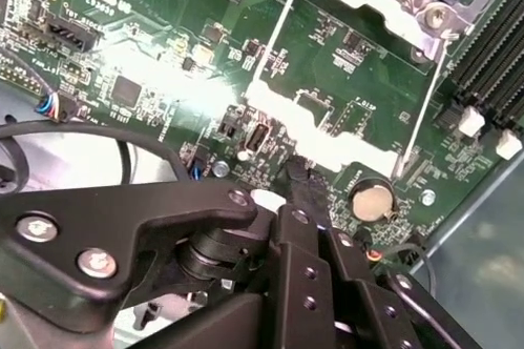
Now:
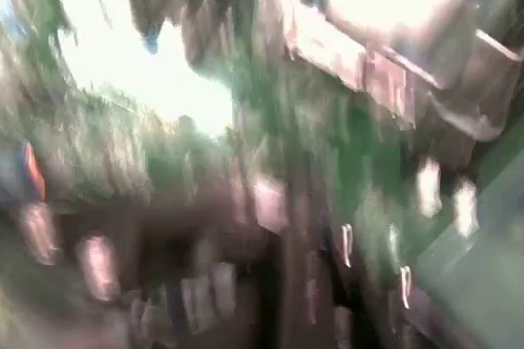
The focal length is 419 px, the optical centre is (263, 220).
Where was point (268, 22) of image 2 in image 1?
out of view
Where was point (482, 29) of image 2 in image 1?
out of view
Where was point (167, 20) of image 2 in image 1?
out of view
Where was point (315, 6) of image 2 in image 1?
out of view
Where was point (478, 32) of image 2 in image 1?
out of view
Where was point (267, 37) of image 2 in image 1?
out of view
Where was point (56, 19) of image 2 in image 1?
out of view
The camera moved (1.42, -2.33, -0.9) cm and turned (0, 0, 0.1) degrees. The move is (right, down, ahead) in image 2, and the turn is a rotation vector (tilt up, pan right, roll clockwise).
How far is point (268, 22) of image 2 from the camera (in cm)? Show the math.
In image 1: out of view, so can't triangulate
Estimated depth ≈ 15.6 cm
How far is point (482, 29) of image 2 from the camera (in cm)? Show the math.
In image 1: out of view, so can't triangulate
Estimated depth ≈ 15.5 cm
